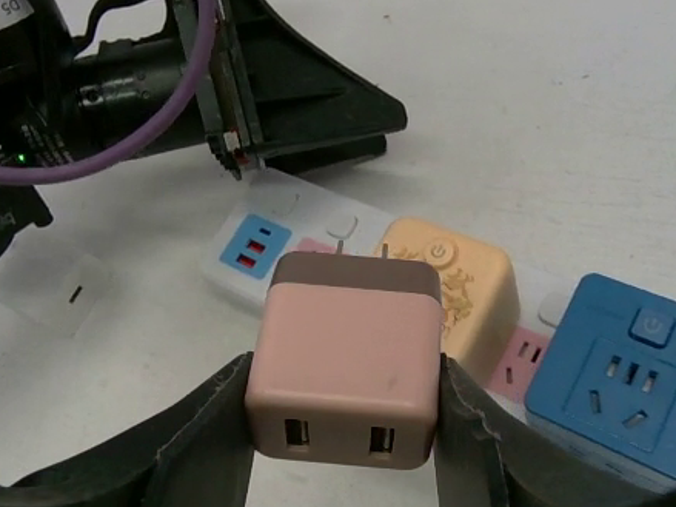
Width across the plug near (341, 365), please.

I'd estimate 3.9 centimeters.

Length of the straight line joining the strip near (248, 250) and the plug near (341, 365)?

I get 23.6 centimeters.

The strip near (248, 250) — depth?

The camera is 34.8 centimeters from the strip near (248, 250).

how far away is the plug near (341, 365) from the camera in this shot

12.5 centimeters, roughly.

